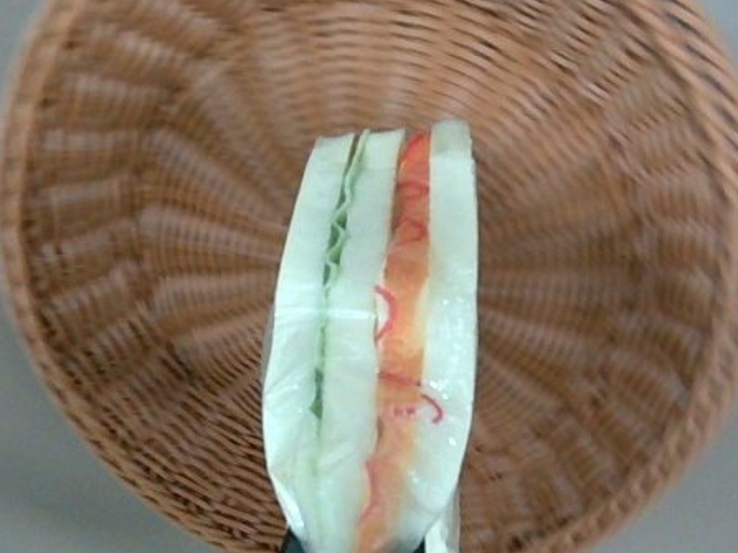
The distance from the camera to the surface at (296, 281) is 15.3 centimetres.
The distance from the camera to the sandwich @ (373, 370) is 14.0 centimetres.
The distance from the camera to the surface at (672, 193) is 23.3 centimetres.
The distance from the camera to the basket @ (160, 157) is 28.3 centimetres.
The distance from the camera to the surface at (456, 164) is 16.8 centimetres.
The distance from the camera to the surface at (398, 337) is 14.2 centimetres.
